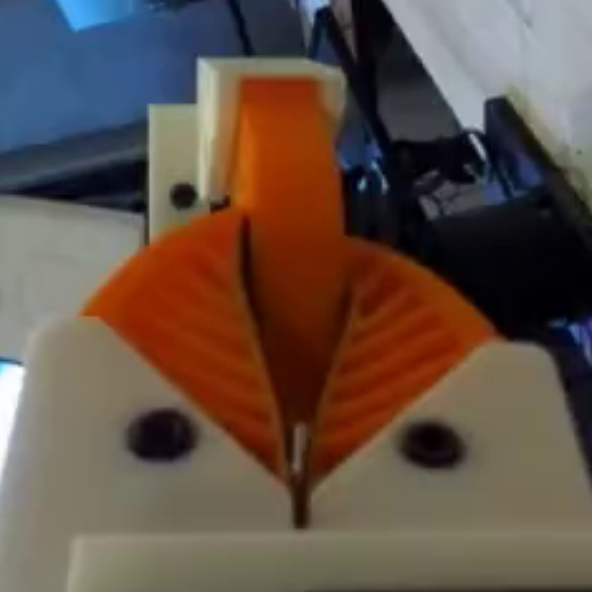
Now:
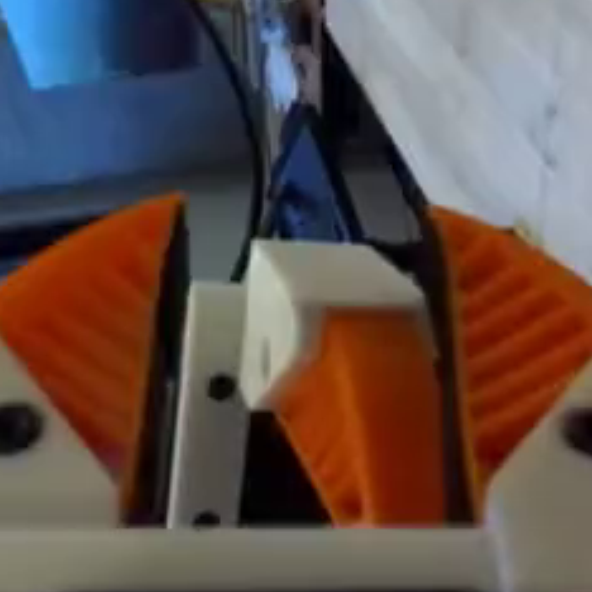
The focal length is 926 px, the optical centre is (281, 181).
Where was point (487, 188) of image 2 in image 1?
[481, 59]
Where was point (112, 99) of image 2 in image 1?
[154, 35]
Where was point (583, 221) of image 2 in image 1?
[558, 72]
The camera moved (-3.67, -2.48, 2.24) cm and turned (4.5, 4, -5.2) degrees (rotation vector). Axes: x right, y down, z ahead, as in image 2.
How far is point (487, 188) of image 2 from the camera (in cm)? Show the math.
In image 1: (481, 59)
Lens distortion: small
Without the rotation = (481, 59) rotated by (-4.5, -4, 5.2) degrees = (420, 149)
Parallax in x = 420 - 487 = -67 px
Pixels from centre = 420 - 281 = 139 px
Depth = (focal length × move right - pixels from centre × move ahead) / parallax = (926 × (-3.67) - 139 × 2.24) / (-67) = (-3398.42 - 311.36) / (-67) = -3709.78 / (-67) = 55.4 cm
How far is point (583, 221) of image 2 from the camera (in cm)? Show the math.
In image 1: (558, 72)
Lens distortion: small
Without the rotation = (558, 72) rotated by (-4.5, -4, 5.2) degrees = (493, 168)
Parallax in x = 493 - 583 = -90 px
Pixels from centre = 493 - 281 = 212 px
Depth = (focal length × move right - pixels from centre × move ahead) / parallax = (926 × (-3.67) - 212 × 2.24) / (-90) = (-3398.42 - 474.88) / (-90) = -3873.3 / (-90) = 43.0 cm
